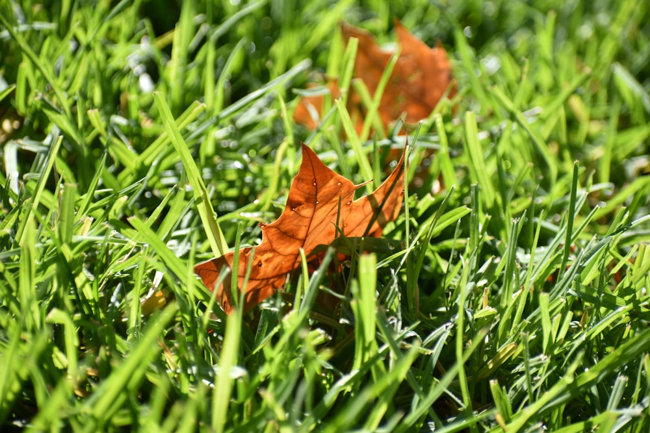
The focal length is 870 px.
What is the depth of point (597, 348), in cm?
28.7
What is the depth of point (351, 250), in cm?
29.2
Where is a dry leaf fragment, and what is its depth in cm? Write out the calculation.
Position in the image: (305, 228)
Opposite edges: (208, 288), (403, 163)
Apparent size = √((403 - 208)² + (288 - 163)²) = 232 px
Actual size ≈ 7.5 cm
Distance from the camera = focal length × actual size / apparent size = 870 × 7.5 / 232 = 28.1 cm
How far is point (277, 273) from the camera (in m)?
0.294
